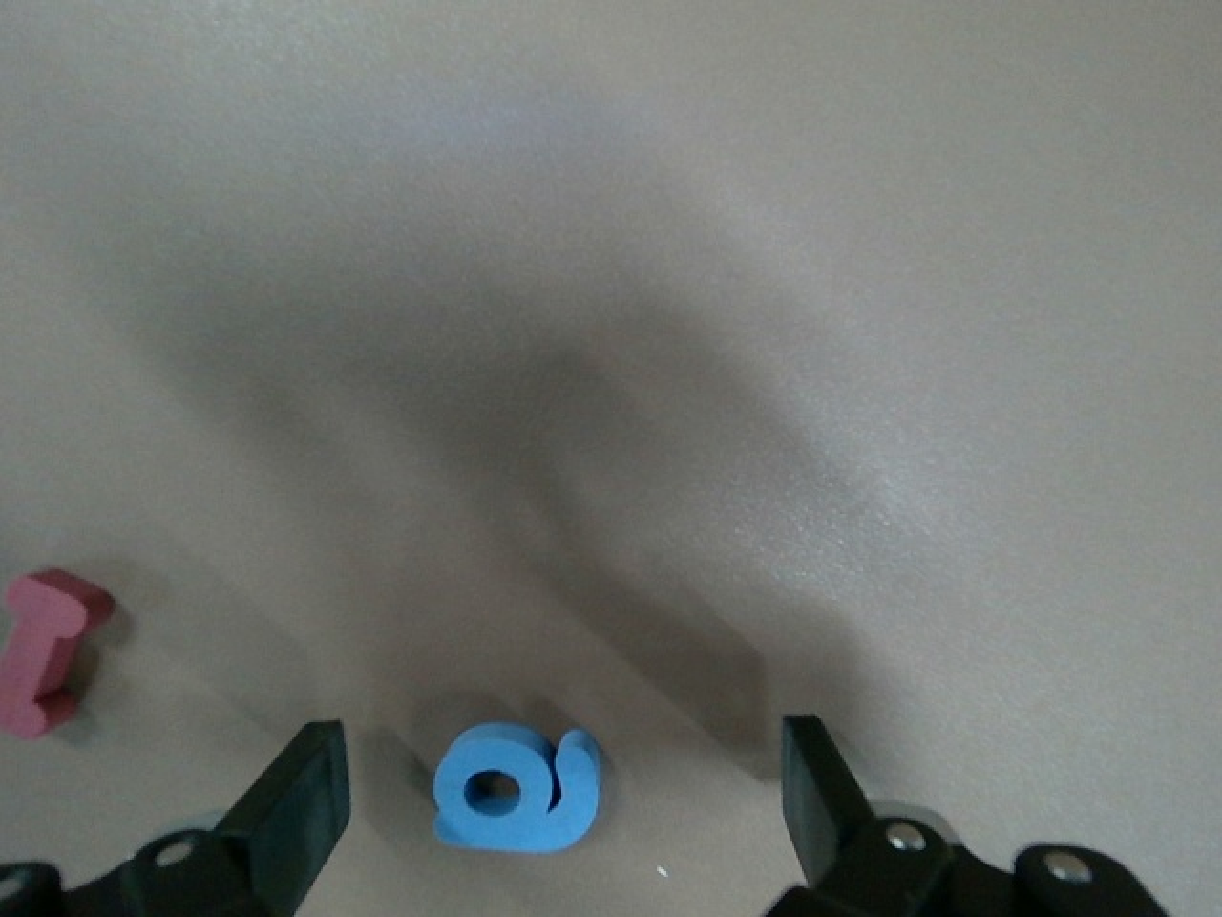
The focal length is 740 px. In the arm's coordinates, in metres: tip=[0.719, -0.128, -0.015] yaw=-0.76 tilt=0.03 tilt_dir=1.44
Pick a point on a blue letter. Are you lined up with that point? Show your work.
Blue letter: at (516, 786)
Going straight down, the gripper lands at: (566, 730)
Offset right in the image ≈ -0.009 m
Offset up in the image ≈ -0.006 m
Image right, in the arm's axes = (cos(yaw), sin(yaw)) = (cos(-0.76), sin(-0.76)) = (0.725, -0.689)
Image up, in the arm's axes = (-sin(yaw), cos(yaw)) = (0.689, 0.725)
Move = offset right × image right + offset up × image up = -0.009 × (0.725, -0.689) + (-0.006) × (0.689, 0.725) = (-0.011, 0.002) m
Target = tip + move = (0.719, -0.128) + (-0.011, 0.002) = (0.708, -0.126) m
Length of the move = √((-0.011)² + 0.002²) = 0.011 m
Lined up (within 0.02 m)? 0.011 < 0.02, so yes
